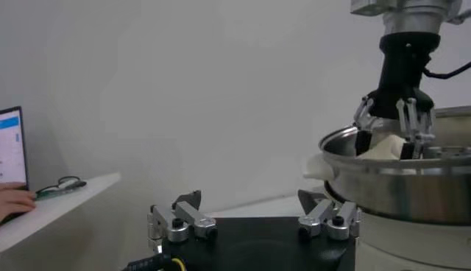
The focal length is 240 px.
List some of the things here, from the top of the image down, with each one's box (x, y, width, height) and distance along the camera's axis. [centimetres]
1. laptop: [0, 107, 29, 116]; 67.8 cm
2. metal steamer pot: [319, 107, 152, 118]; 24.8 cm
3. black eyeglasses: [36, 176, 51, 24]; 62.1 cm

